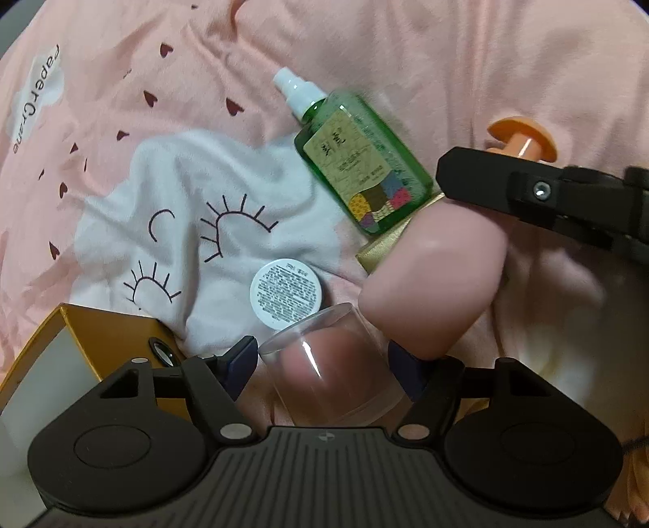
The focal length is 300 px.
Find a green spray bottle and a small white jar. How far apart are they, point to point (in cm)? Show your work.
Green spray bottle: at (357, 163), depth ≈ 15.0 cm
Small white jar: at (286, 293), depth ≈ 15.7 cm
Gap across the image ≈ 7.7 cm
Depth gap = 15.7 - 15.0 = 0.7 cm
Total distance = √(gap across the image² + depth gap²) = √(7.7² + 0.7²) = 7.7 cm
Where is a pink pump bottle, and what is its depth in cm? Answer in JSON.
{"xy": [434, 280], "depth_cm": 8.6}
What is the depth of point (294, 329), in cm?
14.0
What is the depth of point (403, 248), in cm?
9.4
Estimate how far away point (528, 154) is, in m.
0.090
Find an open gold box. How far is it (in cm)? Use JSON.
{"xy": [110, 337], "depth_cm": 11.2}
